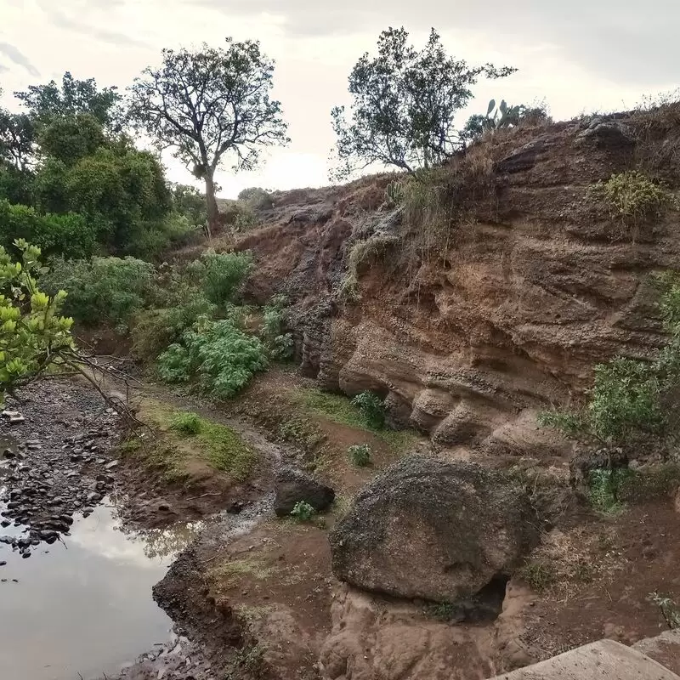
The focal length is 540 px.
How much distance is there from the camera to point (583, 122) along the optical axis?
8359mm

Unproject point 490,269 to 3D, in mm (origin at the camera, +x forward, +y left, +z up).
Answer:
(9047, -2542, 1182)

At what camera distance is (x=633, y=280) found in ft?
23.6

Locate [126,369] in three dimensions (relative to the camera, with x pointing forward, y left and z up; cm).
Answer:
(1566, 623, -86)

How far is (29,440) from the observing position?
1102cm

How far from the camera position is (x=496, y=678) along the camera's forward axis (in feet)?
10.2

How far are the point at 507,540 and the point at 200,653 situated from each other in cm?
362

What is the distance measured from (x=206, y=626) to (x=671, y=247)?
7527 millimetres

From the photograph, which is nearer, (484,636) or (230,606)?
(484,636)

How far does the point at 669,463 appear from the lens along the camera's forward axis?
5.73m

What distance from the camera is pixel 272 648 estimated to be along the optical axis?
5.59 metres

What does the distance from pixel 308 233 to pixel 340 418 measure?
880 centimetres

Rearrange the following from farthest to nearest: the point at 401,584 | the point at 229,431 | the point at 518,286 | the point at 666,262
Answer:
the point at 229,431
the point at 518,286
the point at 666,262
the point at 401,584

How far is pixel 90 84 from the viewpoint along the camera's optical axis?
26469mm

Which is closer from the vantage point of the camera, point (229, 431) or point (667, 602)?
point (667, 602)

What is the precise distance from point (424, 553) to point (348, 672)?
1.32m

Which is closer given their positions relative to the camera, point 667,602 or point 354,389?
point 667,602

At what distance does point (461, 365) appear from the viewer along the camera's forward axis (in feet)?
31.1

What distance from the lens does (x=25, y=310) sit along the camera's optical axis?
15.3 m

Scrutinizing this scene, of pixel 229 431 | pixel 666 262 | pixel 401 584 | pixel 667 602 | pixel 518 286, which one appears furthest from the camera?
pixel 229 431

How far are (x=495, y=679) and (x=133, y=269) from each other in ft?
57.9

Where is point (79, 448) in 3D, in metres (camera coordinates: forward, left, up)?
(10.74, 5.21, -2.17)

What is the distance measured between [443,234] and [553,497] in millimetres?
5251
